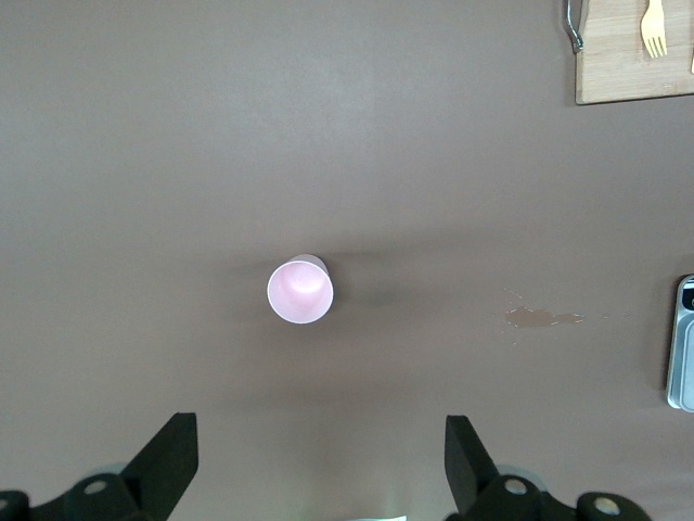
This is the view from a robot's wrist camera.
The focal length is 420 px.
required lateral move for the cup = left
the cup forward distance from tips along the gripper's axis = 40 cm
